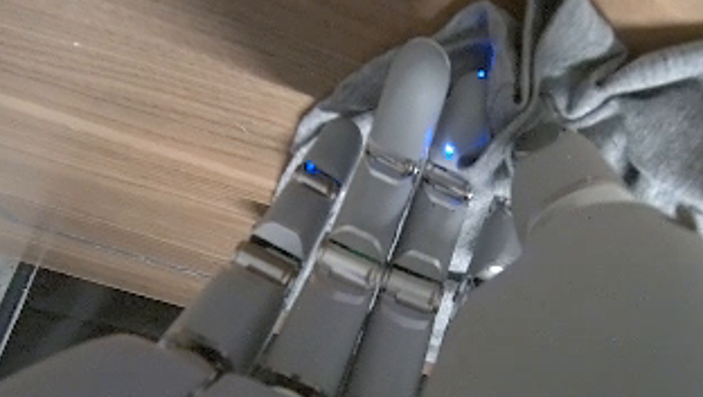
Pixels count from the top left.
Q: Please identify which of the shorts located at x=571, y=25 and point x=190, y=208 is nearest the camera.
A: the shorts located at x=571, y=25
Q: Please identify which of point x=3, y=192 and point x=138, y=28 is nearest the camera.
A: point x=138, y=28
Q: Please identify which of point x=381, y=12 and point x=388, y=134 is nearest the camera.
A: point x=388, y=134
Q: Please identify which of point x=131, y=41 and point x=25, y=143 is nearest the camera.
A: point x=131, y=41
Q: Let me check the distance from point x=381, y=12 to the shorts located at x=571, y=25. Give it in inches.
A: roughly 2.0 inches
